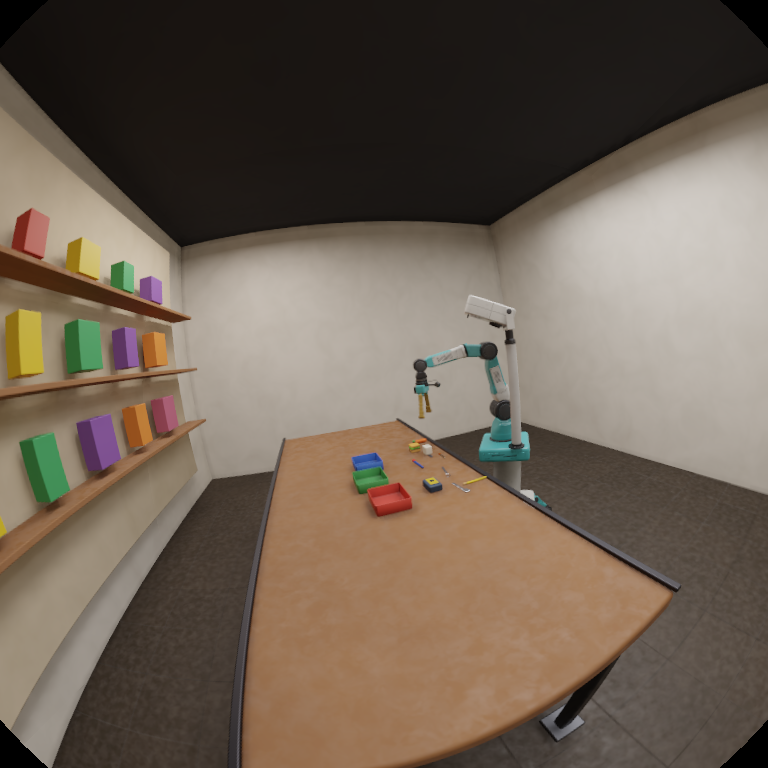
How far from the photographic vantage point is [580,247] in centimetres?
286.4

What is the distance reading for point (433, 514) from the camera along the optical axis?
1028 mm

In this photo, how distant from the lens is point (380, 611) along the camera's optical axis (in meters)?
0.594

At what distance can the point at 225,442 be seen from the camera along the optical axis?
374.8cm

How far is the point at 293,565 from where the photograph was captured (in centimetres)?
79.9

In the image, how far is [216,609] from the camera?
4.494 feet

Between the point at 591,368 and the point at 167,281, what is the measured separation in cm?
495.7

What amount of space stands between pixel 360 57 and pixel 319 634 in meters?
2.652

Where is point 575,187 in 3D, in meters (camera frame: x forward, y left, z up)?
(2.616, -2.265, 2.324)

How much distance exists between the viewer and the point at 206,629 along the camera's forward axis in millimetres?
1182

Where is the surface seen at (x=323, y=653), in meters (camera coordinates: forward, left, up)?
(0.467, 0.128, -0.572)

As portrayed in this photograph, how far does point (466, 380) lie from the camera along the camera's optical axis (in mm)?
4547

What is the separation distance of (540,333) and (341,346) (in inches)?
109.60

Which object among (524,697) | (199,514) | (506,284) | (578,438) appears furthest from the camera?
(506,284)

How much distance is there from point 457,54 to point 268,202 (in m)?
2.539

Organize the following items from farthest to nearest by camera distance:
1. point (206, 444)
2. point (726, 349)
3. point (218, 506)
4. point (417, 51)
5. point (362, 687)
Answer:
point (206, 444), point (218, 506), point (726, 349), point (417, 51), point (362, 687)

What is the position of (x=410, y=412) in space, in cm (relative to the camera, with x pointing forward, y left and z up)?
(436.2, -37.8, -40.6)

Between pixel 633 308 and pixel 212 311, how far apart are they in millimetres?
5001

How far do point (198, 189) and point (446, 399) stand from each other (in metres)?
4.166

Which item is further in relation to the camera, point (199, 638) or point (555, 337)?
point (555, 337)

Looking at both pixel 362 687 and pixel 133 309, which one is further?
pixel 133 309

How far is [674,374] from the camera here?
2000 millimetres

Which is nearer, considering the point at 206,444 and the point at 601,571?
the point at 601,571
